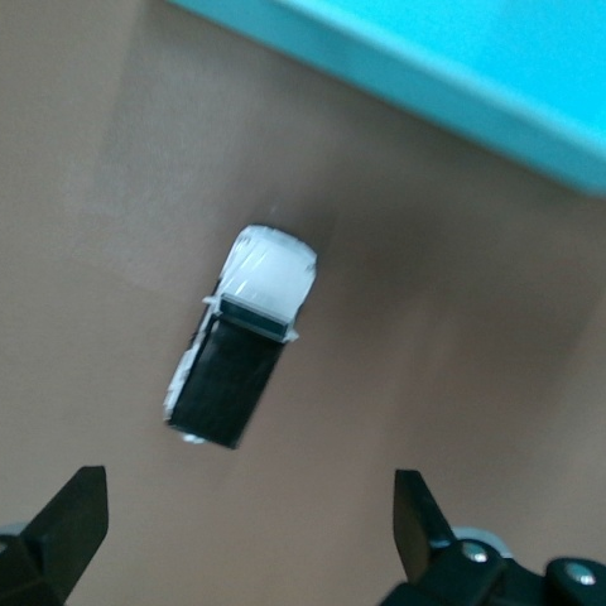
Wrist image vertical direction from the gripper axis for the turquoise bin seen at <571, 87> = Up.
hand lateral shift for the turquoise bin seen at <571, 87> = Right by 7.2 inches.
fingertip approach offset of the turquoise bin seen at <571, 87> = 5.8 inches.
